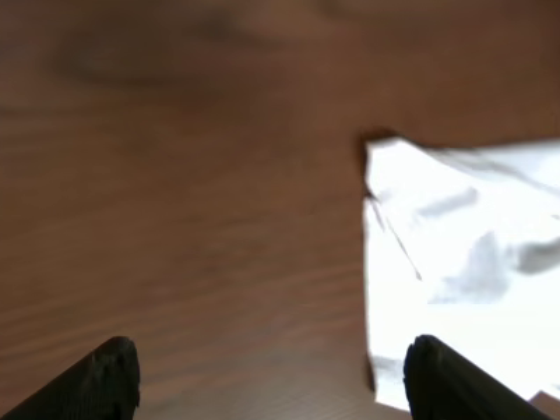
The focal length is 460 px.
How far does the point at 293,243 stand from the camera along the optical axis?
32.9cm

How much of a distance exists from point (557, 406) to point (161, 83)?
1.245 ft

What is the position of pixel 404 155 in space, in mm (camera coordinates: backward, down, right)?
(-349, -42, 95)

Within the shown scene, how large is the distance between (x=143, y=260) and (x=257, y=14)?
20.5 centimetres

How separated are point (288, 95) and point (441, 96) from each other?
0.12m

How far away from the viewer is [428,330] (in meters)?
0.34

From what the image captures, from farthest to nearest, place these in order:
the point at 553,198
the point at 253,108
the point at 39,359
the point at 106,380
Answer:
the point at 553,198
the point at 253,108
the point at 39,359
the point at 106,380

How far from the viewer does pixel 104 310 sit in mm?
303

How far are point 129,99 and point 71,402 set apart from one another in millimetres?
290

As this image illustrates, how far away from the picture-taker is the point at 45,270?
0.985 feet

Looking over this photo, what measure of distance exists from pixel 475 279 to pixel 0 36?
15.41 inches

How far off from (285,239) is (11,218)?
0.614 ft

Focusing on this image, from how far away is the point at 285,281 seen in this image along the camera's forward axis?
0.32m

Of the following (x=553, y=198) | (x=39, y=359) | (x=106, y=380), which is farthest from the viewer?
(x=553, y=198)

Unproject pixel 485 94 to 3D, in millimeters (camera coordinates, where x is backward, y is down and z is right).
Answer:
(-370, -95, 168)

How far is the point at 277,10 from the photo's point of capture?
35.1 cm

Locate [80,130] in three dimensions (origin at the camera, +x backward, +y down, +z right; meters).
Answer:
(-0.316, -0.056, -0.141)

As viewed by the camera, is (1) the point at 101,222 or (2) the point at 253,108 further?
(2) the point at 253,108

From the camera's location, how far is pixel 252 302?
318 mm

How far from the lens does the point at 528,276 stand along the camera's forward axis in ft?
1.16

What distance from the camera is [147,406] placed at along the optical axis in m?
0.30

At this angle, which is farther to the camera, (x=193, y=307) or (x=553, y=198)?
(x=553, y=198)
